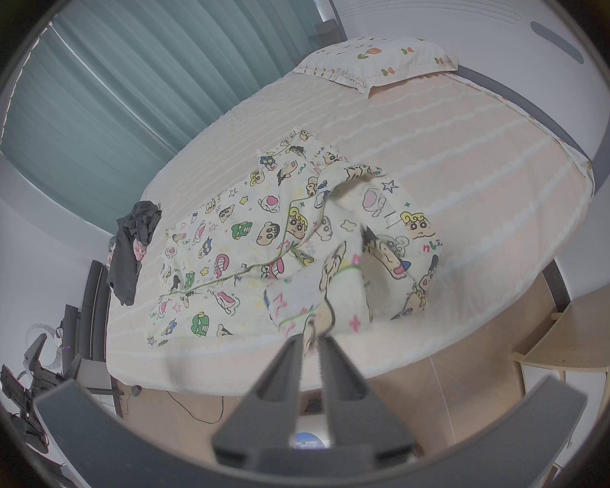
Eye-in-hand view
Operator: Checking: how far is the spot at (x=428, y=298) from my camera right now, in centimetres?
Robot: 16.5
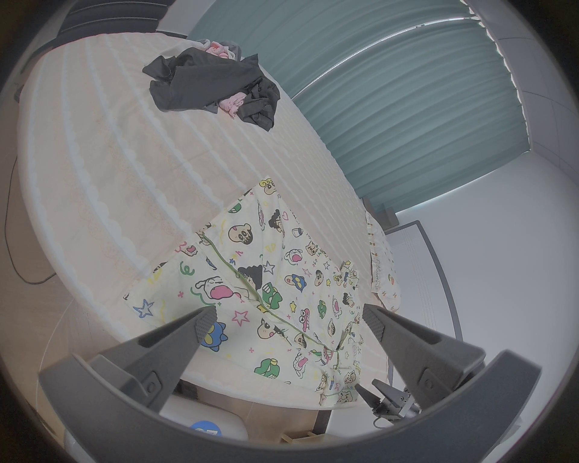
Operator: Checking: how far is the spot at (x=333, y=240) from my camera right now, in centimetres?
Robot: 56.3
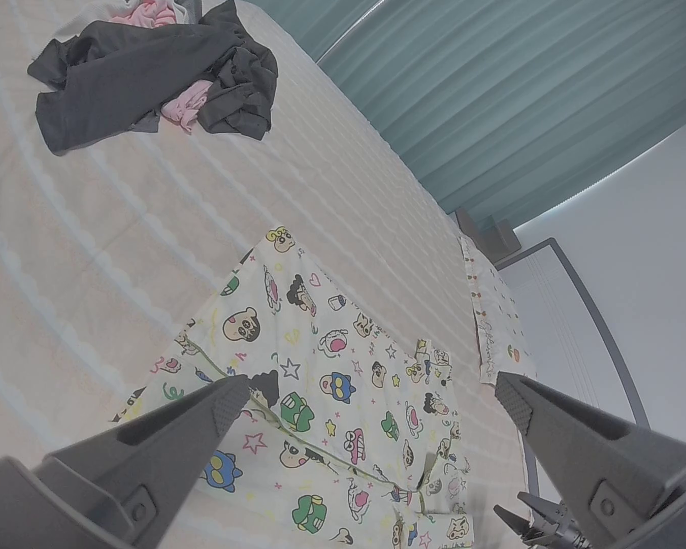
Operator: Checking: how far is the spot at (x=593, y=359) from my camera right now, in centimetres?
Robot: 76.3
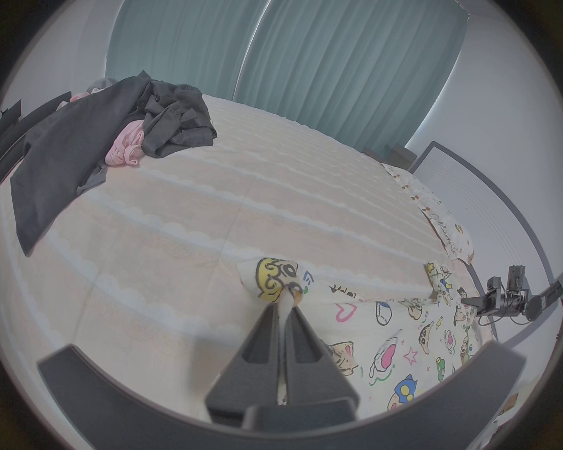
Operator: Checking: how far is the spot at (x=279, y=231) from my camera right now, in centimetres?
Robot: 18.4
